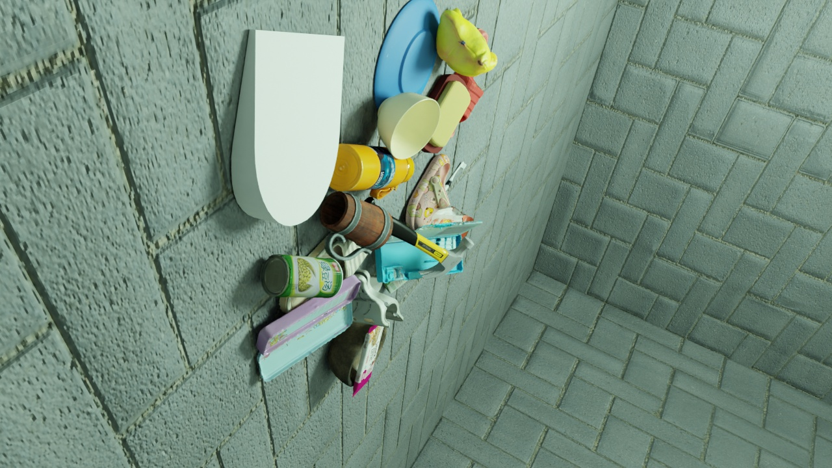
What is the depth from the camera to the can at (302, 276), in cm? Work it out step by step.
Edges: (261, 275), (343, 278)
True span parallel to the image plane: about 13.2 cm
Apparent span = sqrt((343 - 261)^2 + (278 - 275)^2) = 82 px
Focal length: about 600 px
Depth = focal length * true span / apparent span = 600 * 13.2 / 82 = 96.6 cm
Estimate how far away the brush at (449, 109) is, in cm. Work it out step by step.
Edges: (459, 79), (422, 149)
True span parallel to the image plane: about 16.3 cm
Apparent span = sqrt((459 - 422)^2 + (149 - 79)^2) = 79 px
Depth = focal length * true span / apparent span = 600 * 16.3 / 79 = 123.8 cm
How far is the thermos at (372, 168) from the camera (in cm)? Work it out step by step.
Edges: (336, 160), (412, 176)
True span parallel to the image plane: about 13.6 cm
Apparent span = sqrt((412 - 336)^2 + (176 - 160)^2) = 78 px
Depth = focal length * true span / apparent span = 600 * 13.6 / 78 = 104.6 cm
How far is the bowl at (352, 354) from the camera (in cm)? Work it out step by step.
Edges: (369, 324), (345, 384)
True span parallel to the image plane: about 14.7 cm
Apparent span = sqrt((369 - 345)^2 + (384 - 324)^2) = 65 px
Depth = focal length * true span / apparent span = 600 * 14.7 / 65 = 135.7 cm
